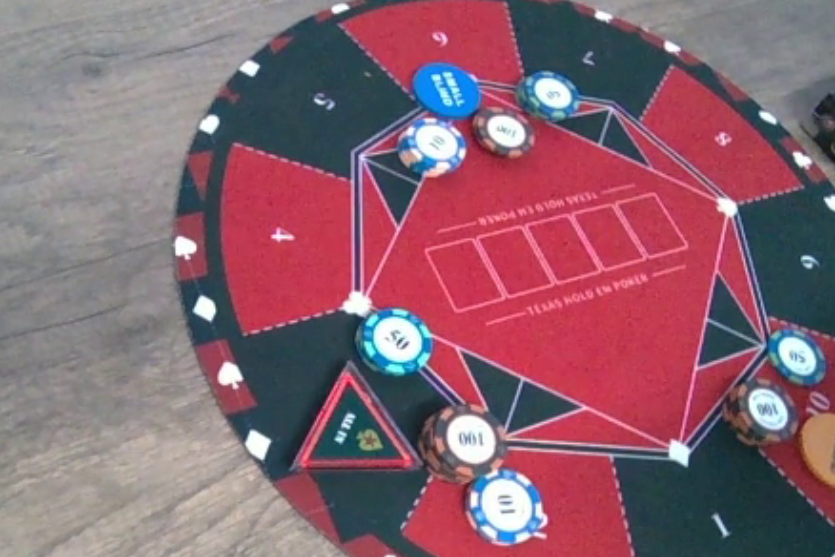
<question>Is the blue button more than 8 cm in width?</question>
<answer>nope</answer>
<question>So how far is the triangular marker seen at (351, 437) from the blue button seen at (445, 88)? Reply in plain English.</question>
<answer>The 3D distance between the triangular marker seen at (351, 437) and the blue button seen at (445, 88) comes to 27.2 cm.</answer>
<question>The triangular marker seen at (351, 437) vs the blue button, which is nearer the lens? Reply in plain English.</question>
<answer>Weighing the triangular marker seen at (351, 437) against the blue button for camera distance, the nearer is the triangular marker.</answer>
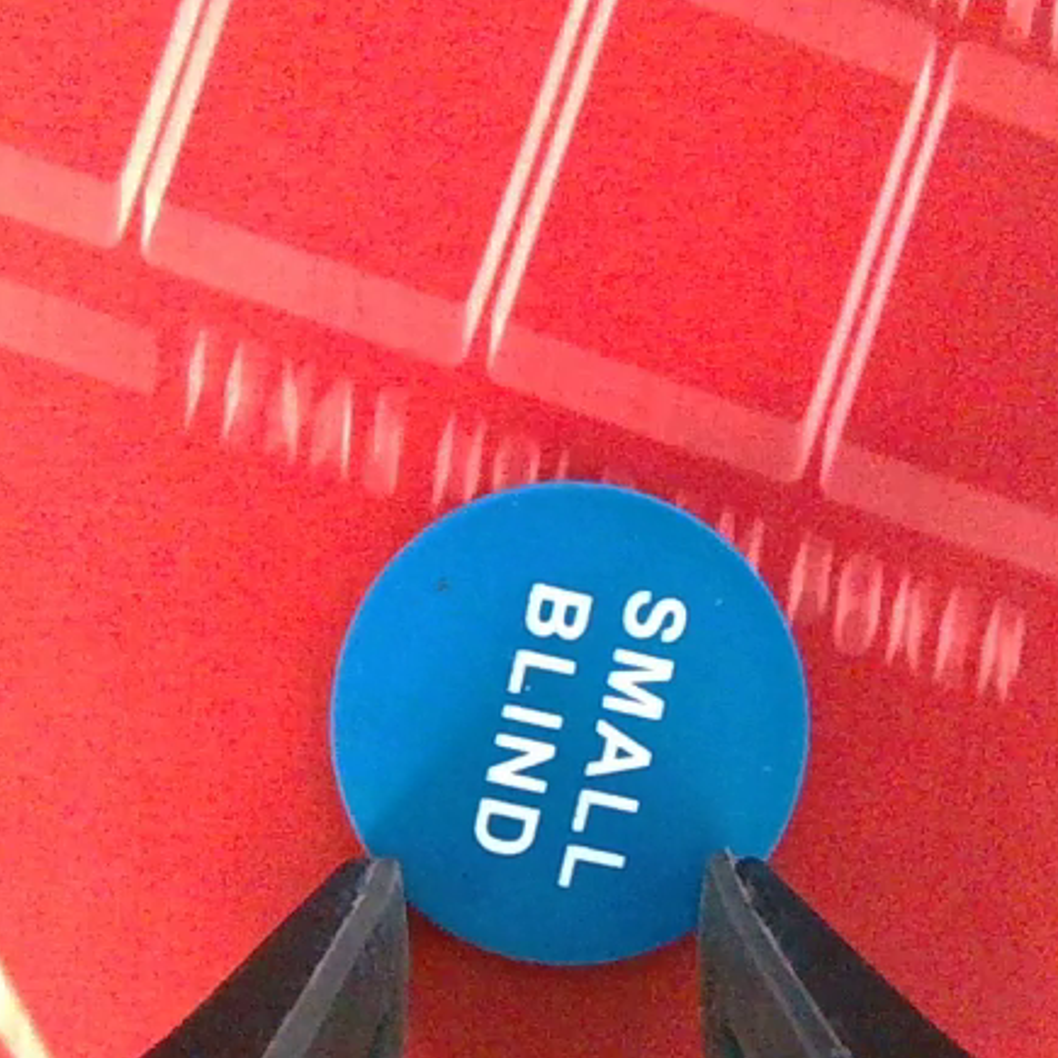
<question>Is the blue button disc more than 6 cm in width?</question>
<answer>nope</answer>
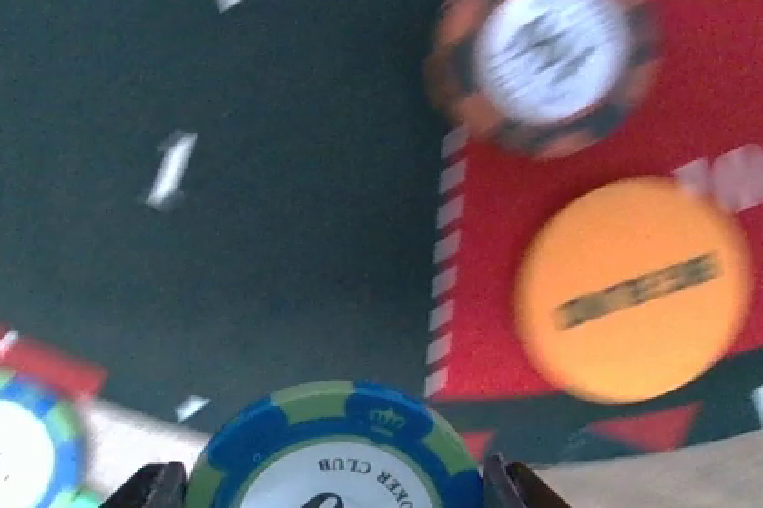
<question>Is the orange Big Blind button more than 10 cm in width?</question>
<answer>nope</answer>
